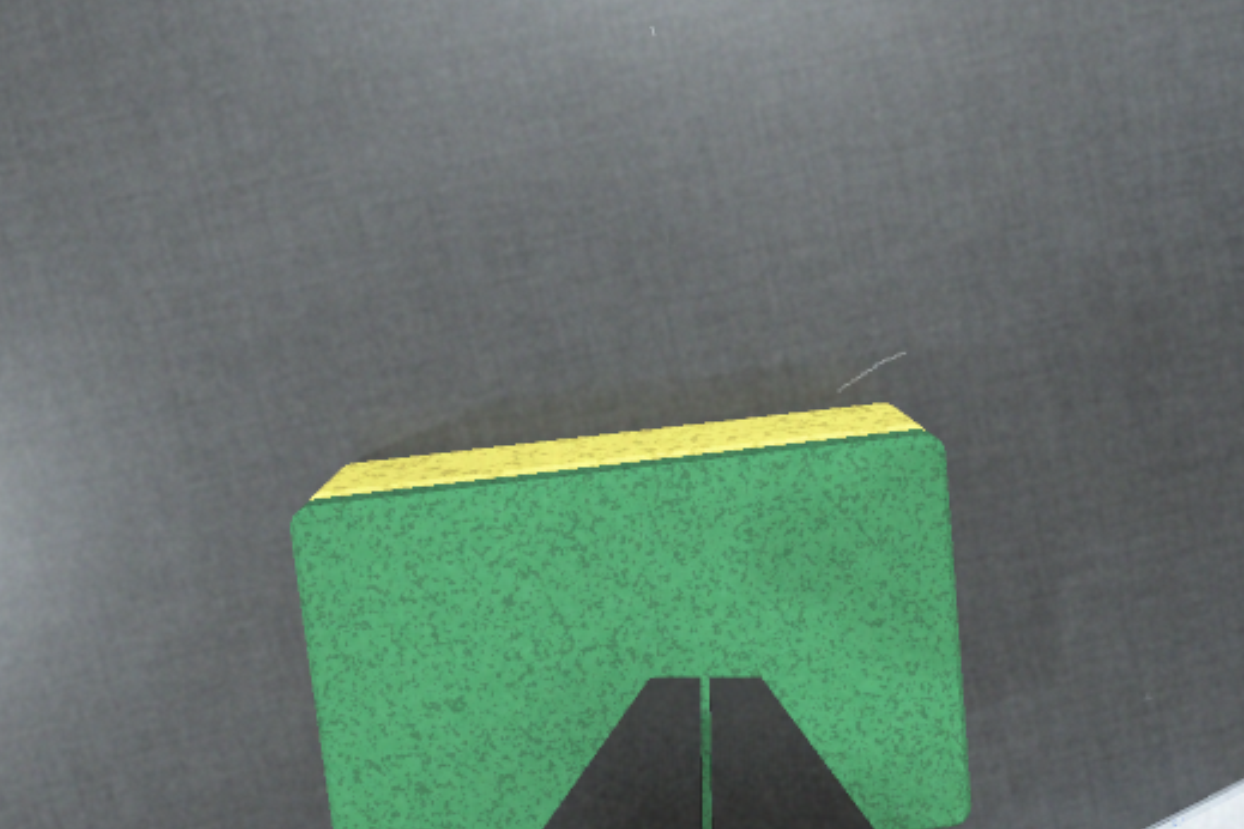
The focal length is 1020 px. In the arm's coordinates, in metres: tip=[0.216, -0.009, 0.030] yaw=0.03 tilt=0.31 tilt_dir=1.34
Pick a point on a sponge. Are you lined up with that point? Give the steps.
Sponge: pixel (607, 590)
Going straight down, the gripper lands at: (692, 623)
Offset right in the image: about -0.012 m
Offset up in the image: about 0.005 m
Image right, in the arm's axes = (cos(yaw), sin(yaw)) = (cos(0.03), sin(0.03)) = (1.000, 0.030)
Image up, in the arm's axes = (-sin(yaw), cos(yaw)) = (-0.030, 1.000)
Move = offset right * image right + offset up * image up = -0.012 * (1.000, 0.030) + 0.005 * (-0.030, 1.000) = (-0.012, 0.005) m
Target = tip + move = (0.216, -0.009) + (-0.012, 0.005) = (0.204, -0.004) m
Distance to move = sqrt((-0.012)^2 + 0.005^2) = 0.013 m
Lined up (within 0.02 m)? 0.013 < 0.02, so yes
